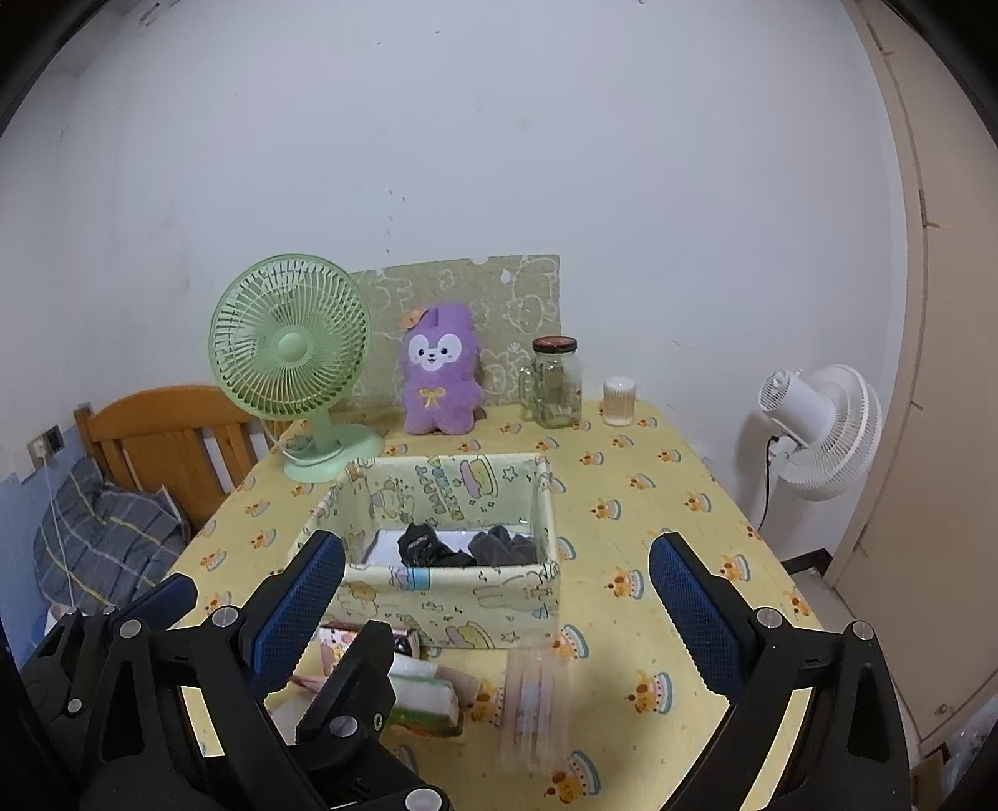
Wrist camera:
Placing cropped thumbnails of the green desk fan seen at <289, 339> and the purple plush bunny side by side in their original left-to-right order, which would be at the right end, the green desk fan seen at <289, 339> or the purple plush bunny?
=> The purple plush bunny
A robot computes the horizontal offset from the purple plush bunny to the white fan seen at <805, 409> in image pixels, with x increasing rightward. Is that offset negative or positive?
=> Positive
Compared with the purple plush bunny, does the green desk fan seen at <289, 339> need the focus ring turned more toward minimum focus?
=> Yes
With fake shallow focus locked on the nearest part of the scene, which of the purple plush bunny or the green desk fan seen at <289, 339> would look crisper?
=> The green desk fan
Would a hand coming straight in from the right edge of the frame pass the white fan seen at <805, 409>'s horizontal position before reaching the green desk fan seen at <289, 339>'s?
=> Yes
